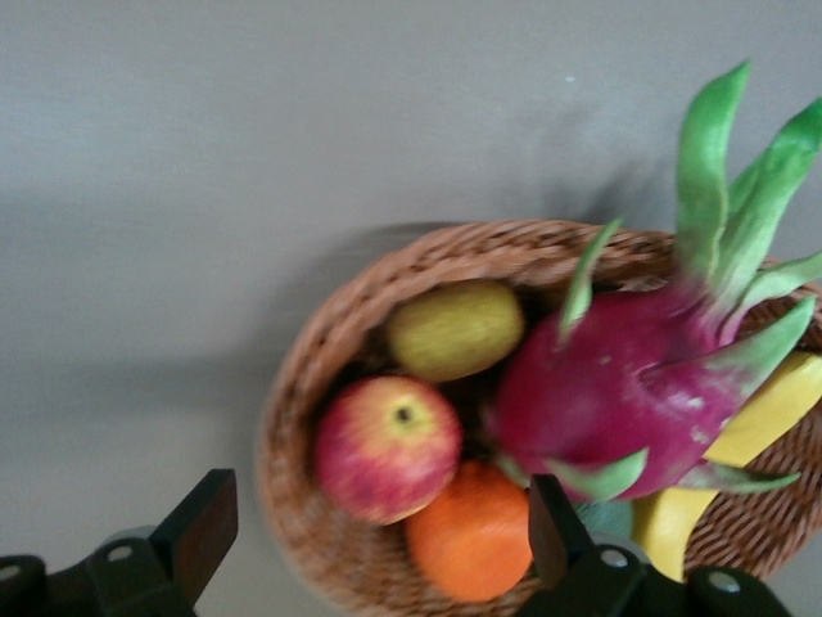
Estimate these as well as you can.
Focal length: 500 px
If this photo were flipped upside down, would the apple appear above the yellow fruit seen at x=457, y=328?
yes

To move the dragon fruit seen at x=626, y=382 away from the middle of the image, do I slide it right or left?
right

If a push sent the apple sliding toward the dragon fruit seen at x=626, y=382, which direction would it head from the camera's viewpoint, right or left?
right

